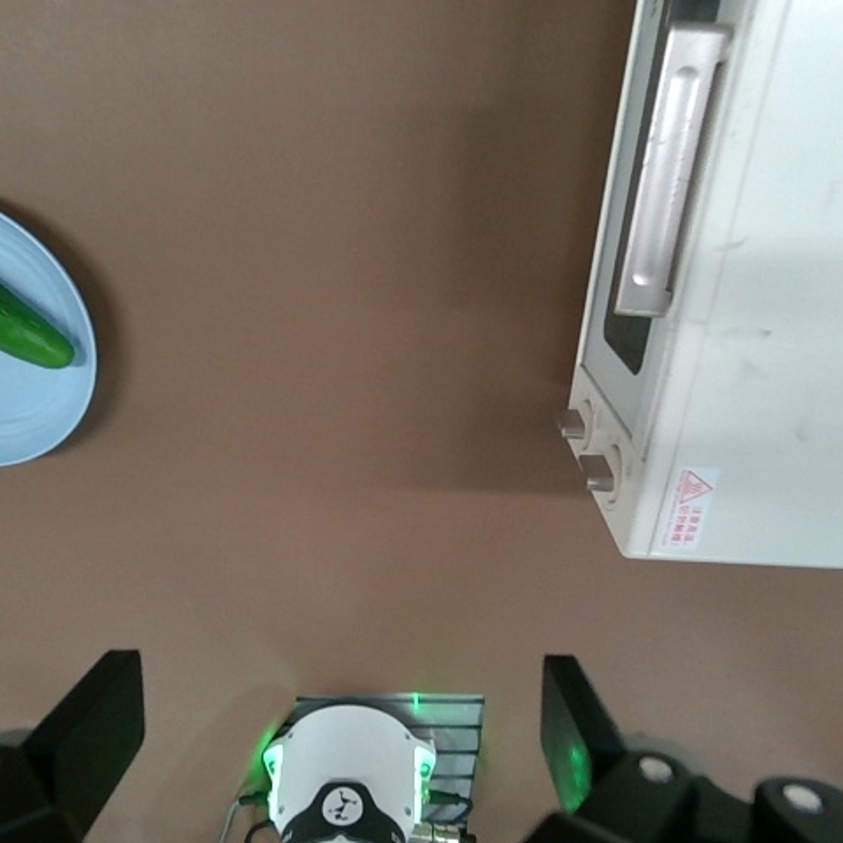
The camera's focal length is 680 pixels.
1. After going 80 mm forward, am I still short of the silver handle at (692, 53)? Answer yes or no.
Yes
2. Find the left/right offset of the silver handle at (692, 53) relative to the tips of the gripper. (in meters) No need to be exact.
Right by 0.14 m
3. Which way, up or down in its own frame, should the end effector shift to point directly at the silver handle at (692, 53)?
Up
